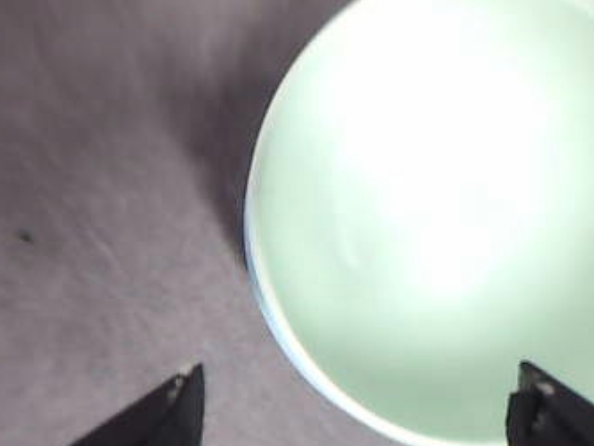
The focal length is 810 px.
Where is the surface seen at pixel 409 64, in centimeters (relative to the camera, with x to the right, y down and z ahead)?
(3.9, -5.5, 27.6)

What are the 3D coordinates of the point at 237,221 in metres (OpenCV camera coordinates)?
(-0.022, -0.001, 0.301)

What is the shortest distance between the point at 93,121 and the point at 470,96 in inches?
5.36

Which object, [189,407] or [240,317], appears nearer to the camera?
[189,407]

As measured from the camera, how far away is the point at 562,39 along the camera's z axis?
0.255m

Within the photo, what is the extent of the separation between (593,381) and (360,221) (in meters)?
0.101

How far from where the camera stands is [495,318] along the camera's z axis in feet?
0.953

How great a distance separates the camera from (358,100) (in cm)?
28.2

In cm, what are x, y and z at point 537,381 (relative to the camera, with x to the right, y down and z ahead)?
(3.7, 2.4, 12.1)

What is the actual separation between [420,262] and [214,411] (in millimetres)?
93

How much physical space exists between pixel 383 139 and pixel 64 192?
11.6cm

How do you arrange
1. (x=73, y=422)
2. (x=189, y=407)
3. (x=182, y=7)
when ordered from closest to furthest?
(x=189, y=407)
(x=73, y=422)
(x=182, y=7)

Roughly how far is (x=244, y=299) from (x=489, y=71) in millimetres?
120

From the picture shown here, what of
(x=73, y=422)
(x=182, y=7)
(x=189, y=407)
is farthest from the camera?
(x=182, y=7)

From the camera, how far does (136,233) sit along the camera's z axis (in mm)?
295

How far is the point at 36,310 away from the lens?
287 mm

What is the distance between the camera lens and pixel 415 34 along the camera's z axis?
0.866 ft

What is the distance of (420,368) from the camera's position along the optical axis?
0.905ft

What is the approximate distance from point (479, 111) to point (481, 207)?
0.037 m

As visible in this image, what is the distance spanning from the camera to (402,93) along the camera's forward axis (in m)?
0.288

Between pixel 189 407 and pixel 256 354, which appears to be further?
pixel 256 354

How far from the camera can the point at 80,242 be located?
29.2 cm
